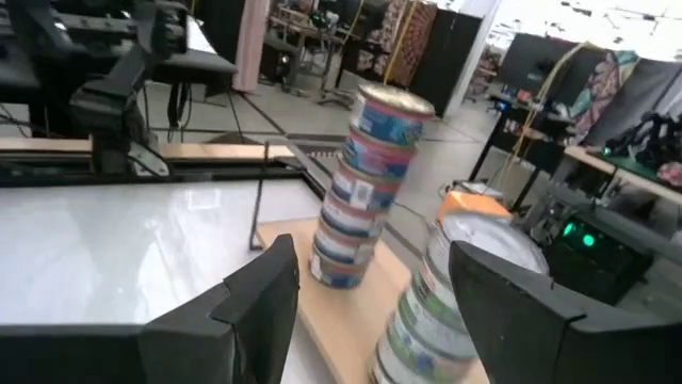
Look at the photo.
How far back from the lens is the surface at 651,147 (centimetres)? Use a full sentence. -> From the viewpoint of this photo, the surface at 651,147 is 251.7 centimetres away.
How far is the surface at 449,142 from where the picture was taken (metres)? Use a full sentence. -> The distance between the lens and the surface at 449,142 is 4.699 metres.
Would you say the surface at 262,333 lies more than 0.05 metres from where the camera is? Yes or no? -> yes
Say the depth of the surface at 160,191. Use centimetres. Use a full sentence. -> The range from the camera to the surface at 160,191 is 60.6 centimetres.
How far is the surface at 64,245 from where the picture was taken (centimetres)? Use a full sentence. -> The range from the camera to the surface at 64,245 is 44.5 centimetres.
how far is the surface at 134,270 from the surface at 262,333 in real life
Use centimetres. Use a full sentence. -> The Euclidean distance from the surface at 262,333 to the surface at 134,270 measures 45.7 centimetres.
